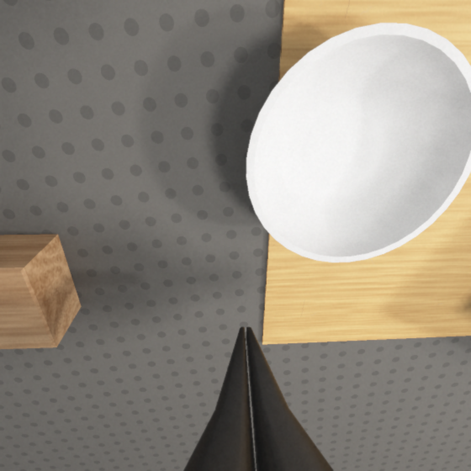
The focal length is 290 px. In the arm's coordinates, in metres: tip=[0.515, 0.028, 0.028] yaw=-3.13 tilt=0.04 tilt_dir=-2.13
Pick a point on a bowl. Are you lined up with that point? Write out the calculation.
Bowl: at (362, 143)
Spot straight below the gripper: (239, 279)
Gap right in the image ≈ 0.055 m
Gap up in the image ≈ 0.083 m
Image right, in the arm's axes = (cos(yaw), sin(yaw)) = (cos(-3.13), sin(-3.13)) = (-1.000, -0.012)
Image up, in the arm's axes = (-sin(yaw), cos(yaw)) = (0.012, -1.000)
Move = gap right × image right + gap up × image up = 0.055 × (-1.000, -0.012) + 0.083 × (0.012, -1.000) = (-0.054, -0.084) m
Target = tip + move = (0.515, 0.028) + (-0.054, -0.084) = (0.461, -0.056) m
Distance to move = √((-0.054)² + (-0.084)²) = 0.100 m
Lined up (within 0.02 m)? 0.100 ≥ 0.02, so no
